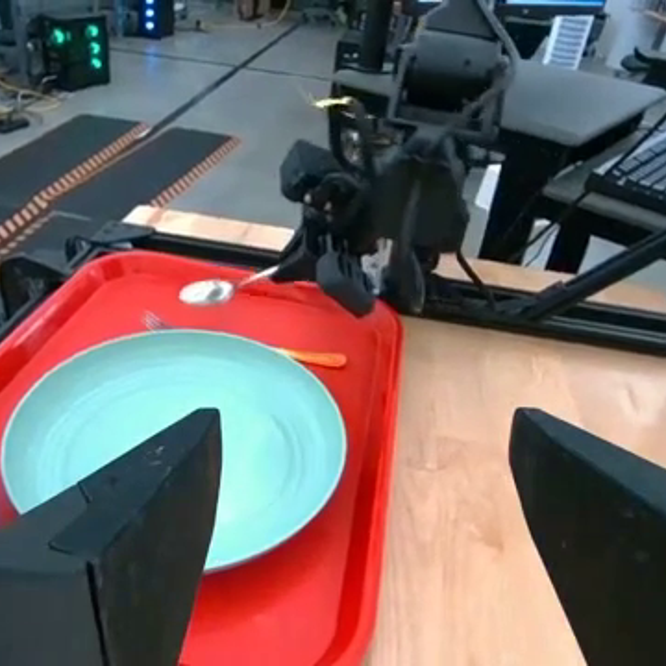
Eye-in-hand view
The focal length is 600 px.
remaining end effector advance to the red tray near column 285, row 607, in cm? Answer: roughly 20.0 cm
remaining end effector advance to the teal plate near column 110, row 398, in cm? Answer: roughly 35.2 cm
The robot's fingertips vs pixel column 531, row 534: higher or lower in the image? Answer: higher
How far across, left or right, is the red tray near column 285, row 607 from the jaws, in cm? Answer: left: 2.9 cm
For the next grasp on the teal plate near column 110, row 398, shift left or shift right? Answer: left
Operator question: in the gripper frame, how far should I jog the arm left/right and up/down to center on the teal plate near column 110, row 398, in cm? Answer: left: 18.0 cm; down: 16.0 cm
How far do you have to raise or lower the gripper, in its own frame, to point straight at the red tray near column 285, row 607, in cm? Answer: down: 23.2 cm
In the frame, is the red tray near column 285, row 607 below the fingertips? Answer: yes
